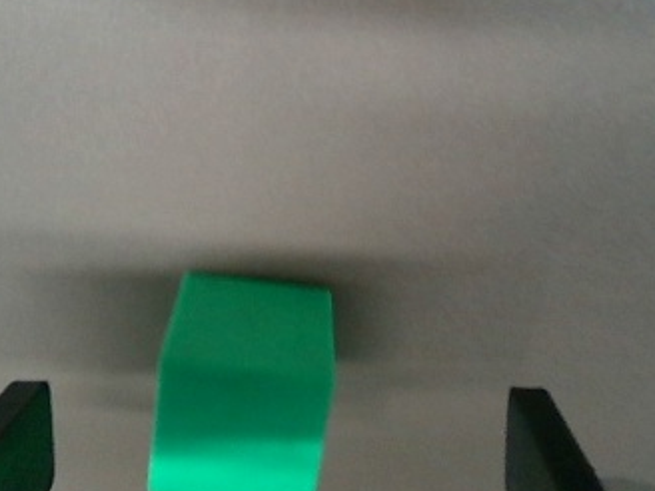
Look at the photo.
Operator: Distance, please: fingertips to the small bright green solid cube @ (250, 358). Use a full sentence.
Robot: The gap from the gripper tips to the small bright green solid cube @ (250, 358) is around 2.1 centimeters.
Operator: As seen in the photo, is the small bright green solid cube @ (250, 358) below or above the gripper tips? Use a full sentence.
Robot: The small bright green solid cube @ (250, 358) appears above the gripper tips in the photo.
